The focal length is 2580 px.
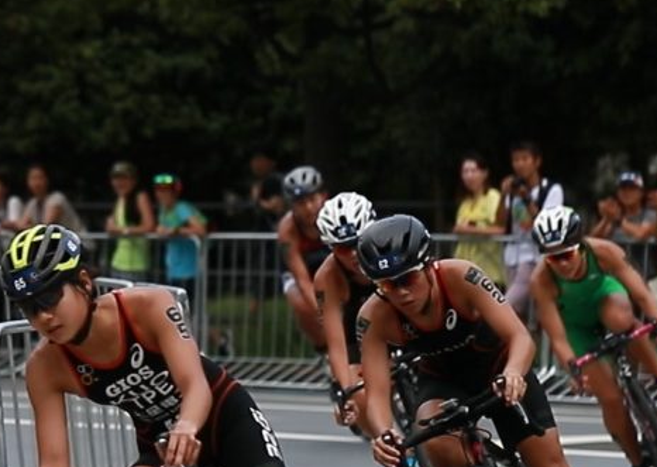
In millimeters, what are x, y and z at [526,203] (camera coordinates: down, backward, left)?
(-236, -20779, -1586)

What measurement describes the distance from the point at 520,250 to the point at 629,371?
797 centimetres

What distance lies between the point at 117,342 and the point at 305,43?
2242 centimetres

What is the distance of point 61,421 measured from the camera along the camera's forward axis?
7646mm

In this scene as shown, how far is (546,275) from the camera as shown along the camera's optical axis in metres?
12.6

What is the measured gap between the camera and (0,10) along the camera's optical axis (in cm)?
3619

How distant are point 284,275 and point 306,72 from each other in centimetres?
862

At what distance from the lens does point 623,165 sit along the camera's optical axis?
110ft

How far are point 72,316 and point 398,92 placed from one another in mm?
26174

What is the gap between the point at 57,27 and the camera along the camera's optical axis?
36.6m

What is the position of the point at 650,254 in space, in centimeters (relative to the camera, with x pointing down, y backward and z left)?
(17, -2074, -257)

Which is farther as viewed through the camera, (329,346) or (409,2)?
(409,2)

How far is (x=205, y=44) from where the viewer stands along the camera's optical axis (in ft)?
125

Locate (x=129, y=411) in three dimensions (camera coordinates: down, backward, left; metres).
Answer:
(0.55, -7.90, 0.61)

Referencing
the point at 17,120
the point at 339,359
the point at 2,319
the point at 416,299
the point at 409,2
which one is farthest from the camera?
the point at 17,120

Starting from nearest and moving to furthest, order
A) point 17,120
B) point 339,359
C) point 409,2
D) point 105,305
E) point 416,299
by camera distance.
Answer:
point 105,305, point 416,299, point 339,359, point 409,2, point 17,120

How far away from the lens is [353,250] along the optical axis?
12.5 metres

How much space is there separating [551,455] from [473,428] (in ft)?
1.40

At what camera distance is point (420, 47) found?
3255cm

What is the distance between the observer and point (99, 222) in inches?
1431

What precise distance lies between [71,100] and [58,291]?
31817 mm

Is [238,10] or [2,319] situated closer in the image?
[2,319]

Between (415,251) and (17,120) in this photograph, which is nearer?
(415,251)
